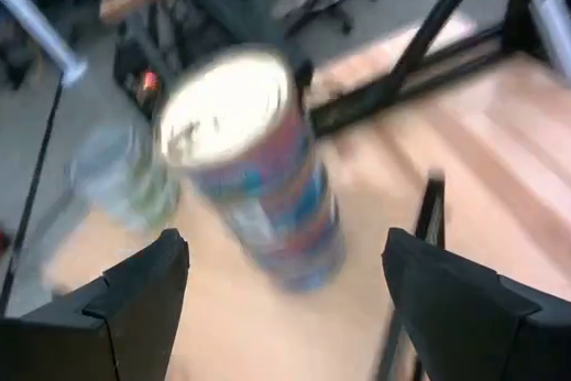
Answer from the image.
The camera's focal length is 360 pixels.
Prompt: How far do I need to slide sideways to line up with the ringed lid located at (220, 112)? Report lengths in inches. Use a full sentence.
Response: Laterally, the ringed lid located at (220, 112) lies away from the gripper tips by 1.1 inches left.

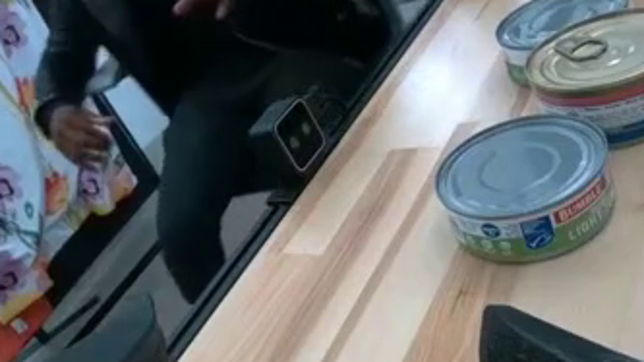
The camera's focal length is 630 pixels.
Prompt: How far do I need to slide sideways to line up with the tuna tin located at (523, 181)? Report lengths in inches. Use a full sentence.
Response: Laterally, the tuna tin located at (523, 181) lies away from the gripper tips by 4.2 inches right.

